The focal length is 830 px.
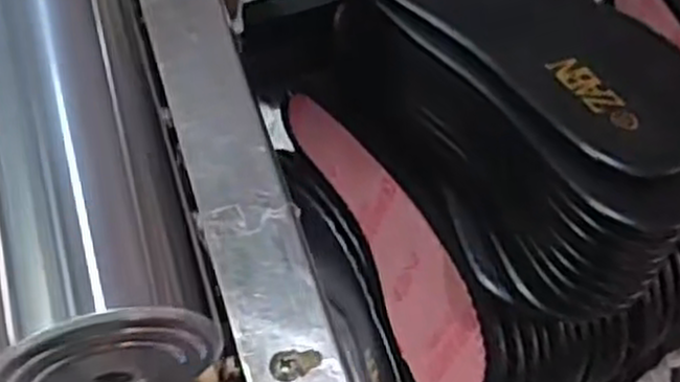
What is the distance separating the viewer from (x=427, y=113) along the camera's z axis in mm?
413

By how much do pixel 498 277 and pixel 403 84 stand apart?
0.108 meters

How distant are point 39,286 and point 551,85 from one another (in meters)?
0.247

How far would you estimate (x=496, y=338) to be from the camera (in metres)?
0.392

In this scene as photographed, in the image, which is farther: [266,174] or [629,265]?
[629,265]

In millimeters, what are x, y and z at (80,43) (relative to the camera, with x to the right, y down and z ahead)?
(-72, -41, 227)

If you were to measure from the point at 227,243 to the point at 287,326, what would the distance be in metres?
0.034

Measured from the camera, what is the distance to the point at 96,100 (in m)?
0.218

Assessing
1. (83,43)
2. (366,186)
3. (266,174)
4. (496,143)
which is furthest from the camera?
(366,186)

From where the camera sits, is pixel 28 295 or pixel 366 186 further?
pixel 366 186

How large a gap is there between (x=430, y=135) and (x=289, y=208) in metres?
0.151

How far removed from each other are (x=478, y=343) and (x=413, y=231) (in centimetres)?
6.7

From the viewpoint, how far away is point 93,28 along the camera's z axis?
0.766 feet

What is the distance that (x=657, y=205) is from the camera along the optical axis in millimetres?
337

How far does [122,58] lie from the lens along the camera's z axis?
0.765 ft

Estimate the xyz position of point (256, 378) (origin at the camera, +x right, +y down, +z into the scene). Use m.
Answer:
(-0.025, 0.056, 0.244)

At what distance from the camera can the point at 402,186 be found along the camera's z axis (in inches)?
17.05

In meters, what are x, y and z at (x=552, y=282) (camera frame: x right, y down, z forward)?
(0.093, 0.040, 0.369)

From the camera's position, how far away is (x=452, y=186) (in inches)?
16.01

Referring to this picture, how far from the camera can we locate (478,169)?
0.394m

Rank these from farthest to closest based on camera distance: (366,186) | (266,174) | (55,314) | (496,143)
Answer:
1. (366,186)
2. (496,143)
3. (266,174)
4. (55,314)

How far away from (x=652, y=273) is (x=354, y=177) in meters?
0.166

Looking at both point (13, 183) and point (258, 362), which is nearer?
point (13, 183)
